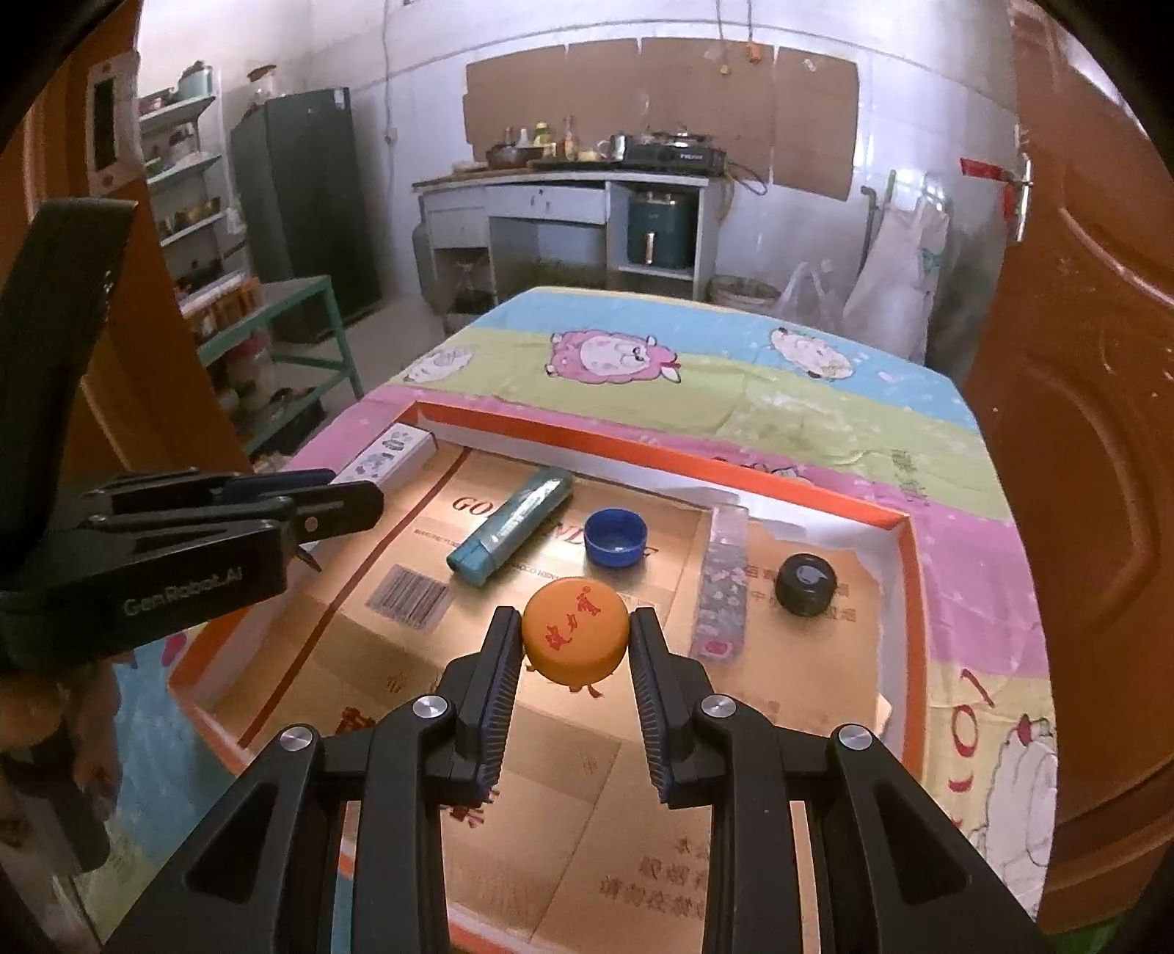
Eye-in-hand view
The estimated width of the blue cap at (613,534) is 30 mm.
Between the orange cap at (577,621) and the black cap at (805,584), the lens is nearest to the orange cap.
The estimated distance from the orange cap at (577,621) to the black cap at (805,584) is 123 mm.
